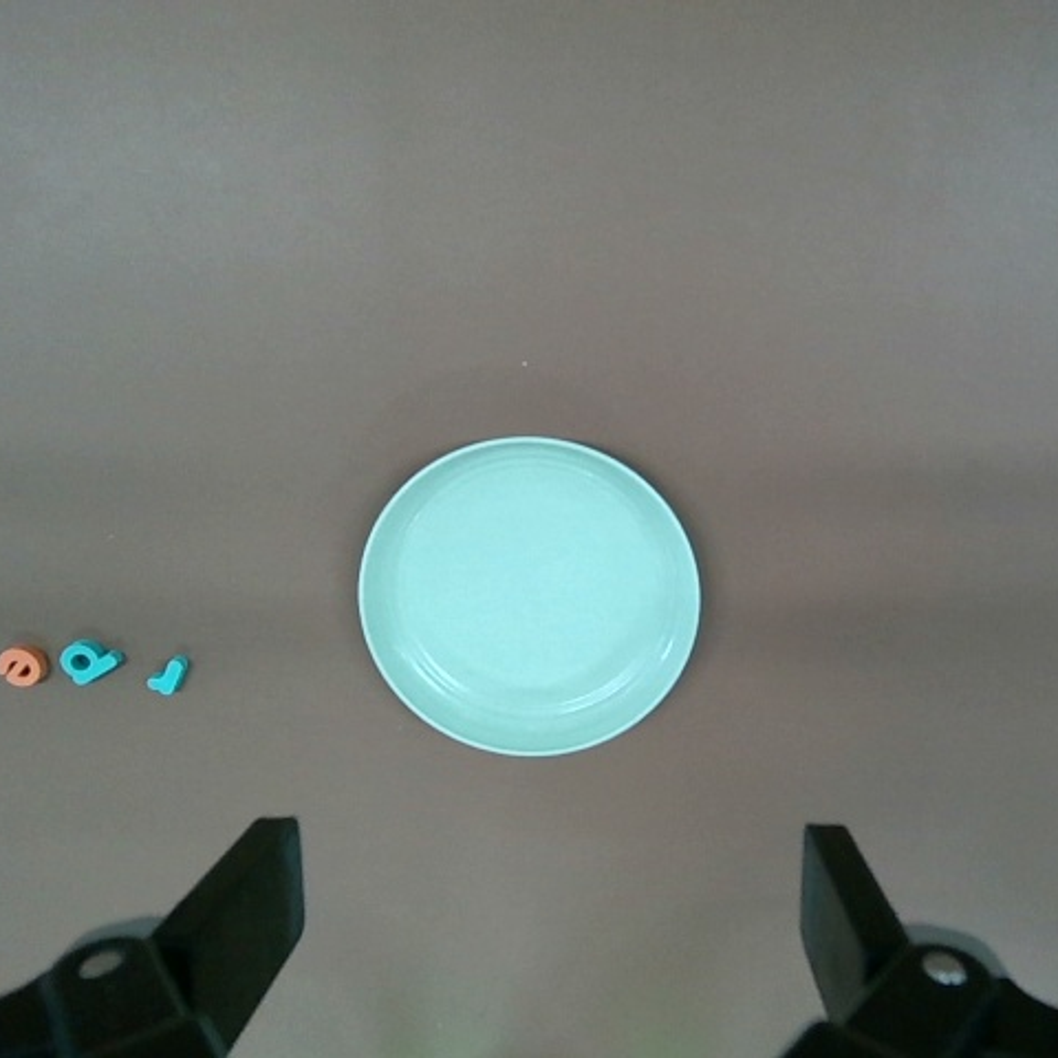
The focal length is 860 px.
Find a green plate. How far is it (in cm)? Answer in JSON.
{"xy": [527, 598], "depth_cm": 51.8}
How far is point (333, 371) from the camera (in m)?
0.482
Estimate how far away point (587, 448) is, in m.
0.474
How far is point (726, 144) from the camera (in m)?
0.452
